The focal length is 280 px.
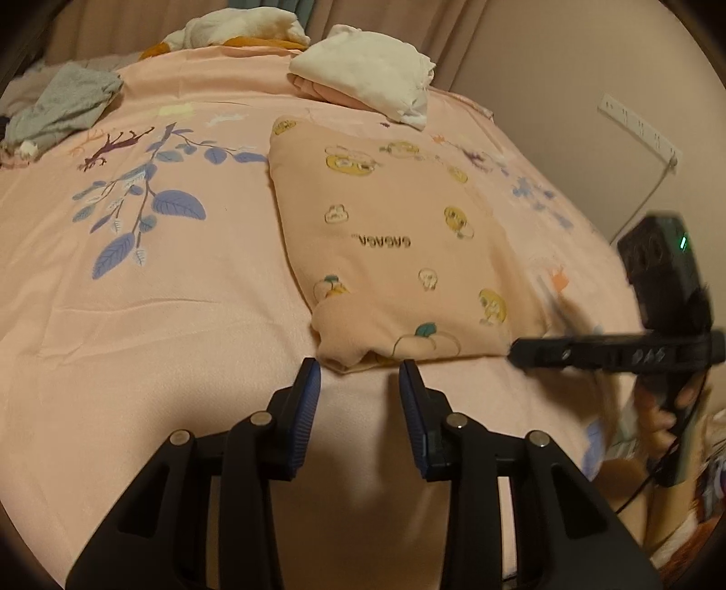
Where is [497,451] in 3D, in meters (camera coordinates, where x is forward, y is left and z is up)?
(0.064, -0.038, -0.043)

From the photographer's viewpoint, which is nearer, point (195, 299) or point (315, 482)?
point (315, 482)

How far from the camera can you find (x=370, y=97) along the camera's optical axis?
15.98 inches

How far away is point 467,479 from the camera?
0.169ft

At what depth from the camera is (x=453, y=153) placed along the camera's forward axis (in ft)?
1.34

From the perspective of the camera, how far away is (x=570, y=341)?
0.415ft

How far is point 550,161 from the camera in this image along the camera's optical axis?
872 millimetres

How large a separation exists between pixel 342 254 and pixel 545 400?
14.4 centimetres

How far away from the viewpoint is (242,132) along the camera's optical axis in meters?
0.25

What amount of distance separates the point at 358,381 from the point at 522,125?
1368 mm

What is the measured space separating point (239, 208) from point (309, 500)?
16.5 centimetres

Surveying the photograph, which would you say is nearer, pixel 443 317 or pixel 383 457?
pixel 383 457

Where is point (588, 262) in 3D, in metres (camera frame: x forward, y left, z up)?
(0.312, -0.332, 0.053)

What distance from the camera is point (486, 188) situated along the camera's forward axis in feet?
1.11

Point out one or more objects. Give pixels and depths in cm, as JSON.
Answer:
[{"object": "bed", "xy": [136, 318], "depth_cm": 9.6}, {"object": "peach printed garment", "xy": [399, 254], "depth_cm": 14.6}]

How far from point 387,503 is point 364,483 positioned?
12 mm

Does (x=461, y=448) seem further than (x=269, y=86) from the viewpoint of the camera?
No

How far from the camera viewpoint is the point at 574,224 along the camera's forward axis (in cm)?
41.8
